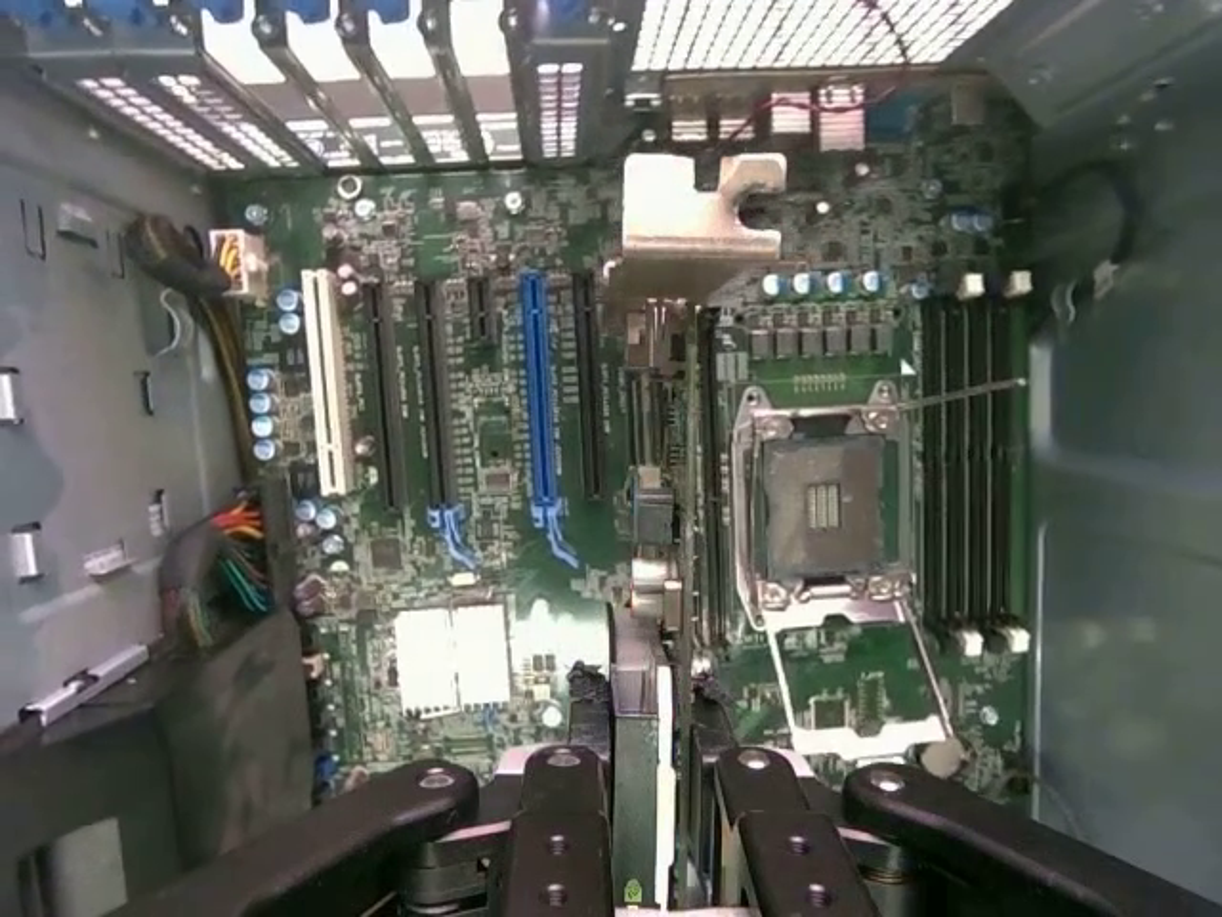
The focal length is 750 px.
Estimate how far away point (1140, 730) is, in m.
0.263
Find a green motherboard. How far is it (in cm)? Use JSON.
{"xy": [455, 591], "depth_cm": 30.8}
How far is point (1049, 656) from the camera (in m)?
0.316
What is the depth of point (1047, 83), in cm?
24.1
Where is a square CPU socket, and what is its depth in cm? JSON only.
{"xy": [821, 486], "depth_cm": 31.5}
